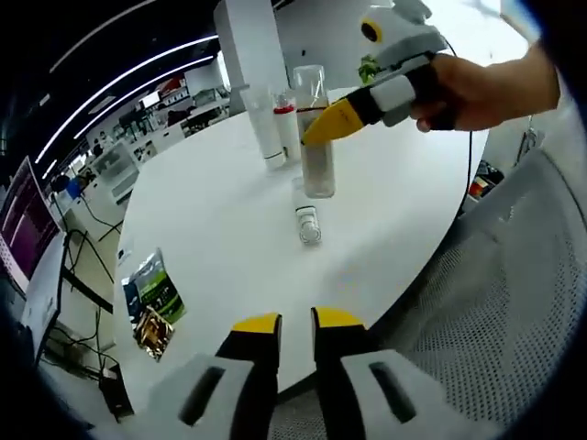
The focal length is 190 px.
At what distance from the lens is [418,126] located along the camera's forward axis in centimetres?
16.0

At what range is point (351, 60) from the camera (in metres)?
1.992

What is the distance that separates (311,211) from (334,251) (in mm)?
63

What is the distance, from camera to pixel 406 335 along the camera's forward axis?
15.1 centimetres

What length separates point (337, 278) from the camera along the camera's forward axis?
0.704ft

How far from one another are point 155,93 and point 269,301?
5.405 meters

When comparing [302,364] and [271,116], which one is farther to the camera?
[271,116]

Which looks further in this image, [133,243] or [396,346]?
[133,243]

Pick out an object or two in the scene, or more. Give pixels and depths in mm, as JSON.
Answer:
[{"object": "round white bench", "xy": [219, 229], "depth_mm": 305}]

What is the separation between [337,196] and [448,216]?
0.194m

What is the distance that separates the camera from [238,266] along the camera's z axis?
0.248 meters

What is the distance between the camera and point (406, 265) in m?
0.206

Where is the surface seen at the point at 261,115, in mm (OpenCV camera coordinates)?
(-66, -196, 322)

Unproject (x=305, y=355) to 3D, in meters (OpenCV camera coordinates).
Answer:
(0.009, 0.134, 0.158)

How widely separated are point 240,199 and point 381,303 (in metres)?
0.294

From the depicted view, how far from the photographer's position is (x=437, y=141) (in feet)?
1.426

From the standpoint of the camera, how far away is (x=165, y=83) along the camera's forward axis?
3.137 metres

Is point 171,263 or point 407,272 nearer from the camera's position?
point 407,272
